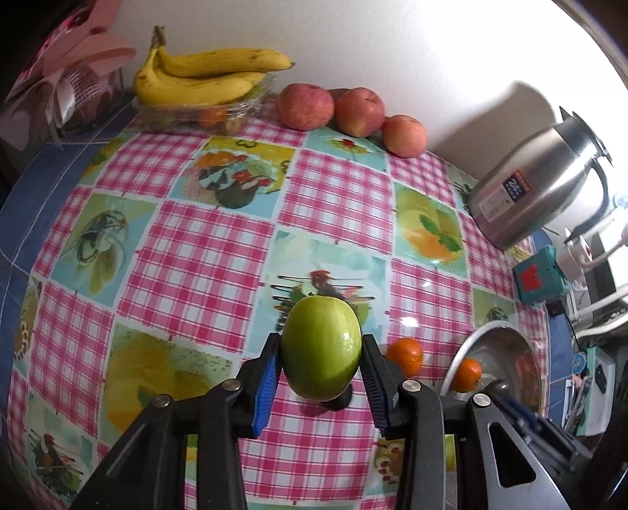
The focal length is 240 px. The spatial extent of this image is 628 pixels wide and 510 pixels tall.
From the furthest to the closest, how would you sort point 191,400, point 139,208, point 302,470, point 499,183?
1. point 499,183
2. point 139,208
3. point 302,470
4. point 191,400

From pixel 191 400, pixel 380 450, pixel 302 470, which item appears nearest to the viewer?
pixel 191 400

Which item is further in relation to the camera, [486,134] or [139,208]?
[486,134]

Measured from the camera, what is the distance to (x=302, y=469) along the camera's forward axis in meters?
0.149

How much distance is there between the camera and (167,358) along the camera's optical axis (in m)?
0.157

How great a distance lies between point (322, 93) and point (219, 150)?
0.153 metres

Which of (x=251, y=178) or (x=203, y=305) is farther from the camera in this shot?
(x=251, y=178)

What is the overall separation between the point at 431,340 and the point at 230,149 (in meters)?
0.311

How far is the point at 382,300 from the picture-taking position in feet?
0.733

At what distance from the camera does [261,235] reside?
0.216 meters

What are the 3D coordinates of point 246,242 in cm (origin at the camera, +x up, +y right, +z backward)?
(3.0, -6.5, -21.0)

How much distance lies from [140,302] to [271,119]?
11.42 inches

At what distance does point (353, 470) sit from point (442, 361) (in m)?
0.140

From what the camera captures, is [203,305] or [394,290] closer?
[203,305]

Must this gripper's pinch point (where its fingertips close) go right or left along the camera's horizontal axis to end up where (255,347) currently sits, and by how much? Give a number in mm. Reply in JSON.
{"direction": "left", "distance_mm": 49}

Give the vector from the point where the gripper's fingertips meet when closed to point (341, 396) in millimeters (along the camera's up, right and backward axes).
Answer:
(-54, 18, -33)

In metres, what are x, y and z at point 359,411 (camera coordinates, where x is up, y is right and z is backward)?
(-0.115, 0.035, -0.180)

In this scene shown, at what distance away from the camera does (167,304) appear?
0.172 meters

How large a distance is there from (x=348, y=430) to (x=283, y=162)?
28.1 centimetres

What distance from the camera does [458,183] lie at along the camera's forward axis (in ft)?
1.154

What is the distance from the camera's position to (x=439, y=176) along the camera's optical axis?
0.339 m

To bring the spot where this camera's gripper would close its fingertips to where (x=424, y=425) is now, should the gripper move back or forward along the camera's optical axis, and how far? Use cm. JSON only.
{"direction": "back", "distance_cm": 7.5}

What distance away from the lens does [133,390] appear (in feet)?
0.449

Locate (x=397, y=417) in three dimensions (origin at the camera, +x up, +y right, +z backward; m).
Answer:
(-0.045, 0.025, -0.065)

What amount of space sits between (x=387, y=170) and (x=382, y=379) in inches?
11.50

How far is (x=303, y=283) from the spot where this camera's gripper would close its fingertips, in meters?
0.086

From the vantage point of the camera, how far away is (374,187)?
27.5cm
